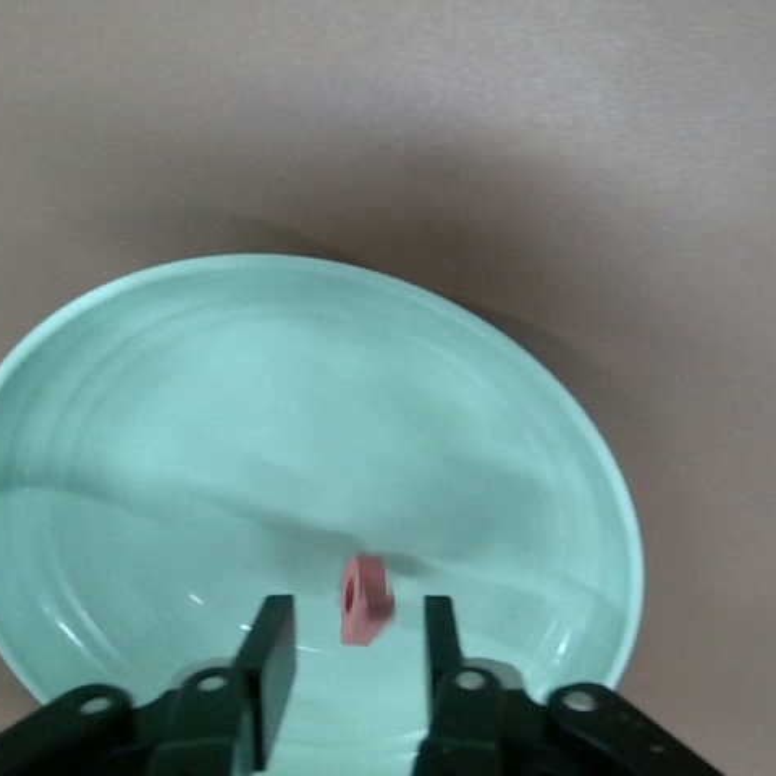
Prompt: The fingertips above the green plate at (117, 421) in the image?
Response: no

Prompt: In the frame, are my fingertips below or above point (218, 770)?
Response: above

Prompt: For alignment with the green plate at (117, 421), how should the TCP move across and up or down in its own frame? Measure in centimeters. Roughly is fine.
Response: 7 to the left and 5 up

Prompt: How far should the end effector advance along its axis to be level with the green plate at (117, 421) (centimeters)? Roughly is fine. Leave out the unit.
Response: 2

